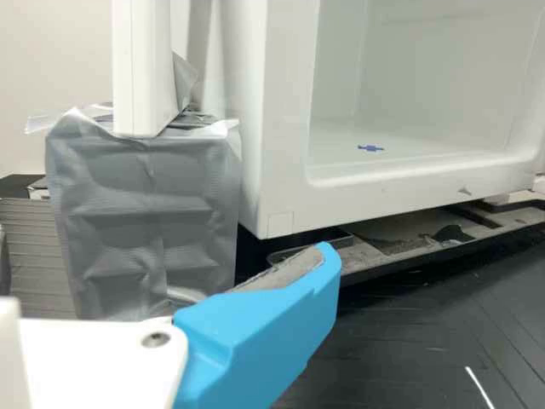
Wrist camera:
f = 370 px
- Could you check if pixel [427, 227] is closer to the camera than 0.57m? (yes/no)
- Yes.
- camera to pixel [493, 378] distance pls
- 0.191m.
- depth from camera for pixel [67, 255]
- 0.196m.
